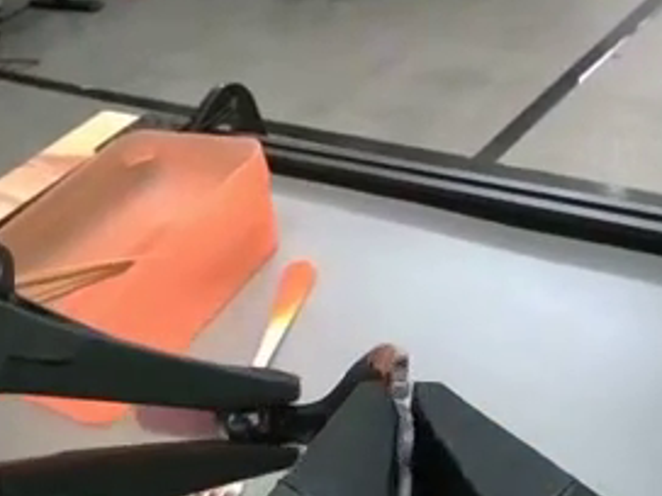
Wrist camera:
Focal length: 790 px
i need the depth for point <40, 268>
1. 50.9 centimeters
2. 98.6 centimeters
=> 1
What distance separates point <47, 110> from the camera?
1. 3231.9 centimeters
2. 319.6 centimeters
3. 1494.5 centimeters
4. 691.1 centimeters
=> 2
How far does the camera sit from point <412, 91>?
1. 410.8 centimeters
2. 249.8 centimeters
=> 2
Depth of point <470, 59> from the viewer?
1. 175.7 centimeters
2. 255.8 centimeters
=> 2
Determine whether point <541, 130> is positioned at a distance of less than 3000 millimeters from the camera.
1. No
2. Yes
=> 2
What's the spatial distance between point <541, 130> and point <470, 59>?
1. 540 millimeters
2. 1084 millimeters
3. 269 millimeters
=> 1
